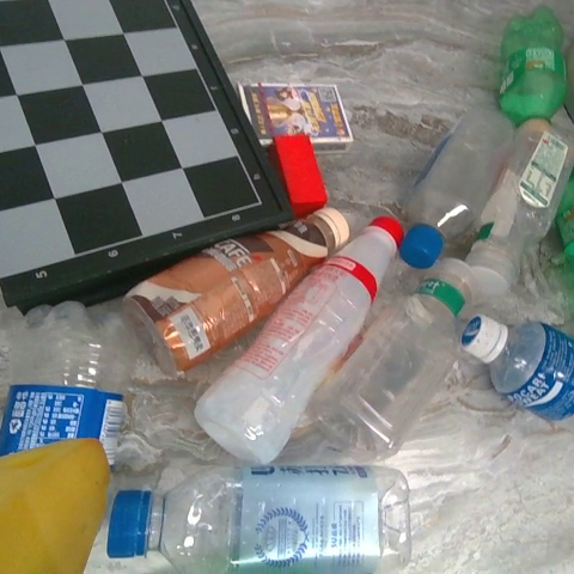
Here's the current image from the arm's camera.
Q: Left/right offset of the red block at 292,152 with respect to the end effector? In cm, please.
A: Left: 3.6 cm.
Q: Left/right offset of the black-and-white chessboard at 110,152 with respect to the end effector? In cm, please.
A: Left: 14.9 cm.
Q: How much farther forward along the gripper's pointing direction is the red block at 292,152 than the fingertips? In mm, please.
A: 300 mm.
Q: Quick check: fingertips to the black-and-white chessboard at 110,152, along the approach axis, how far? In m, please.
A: 0.241 m.
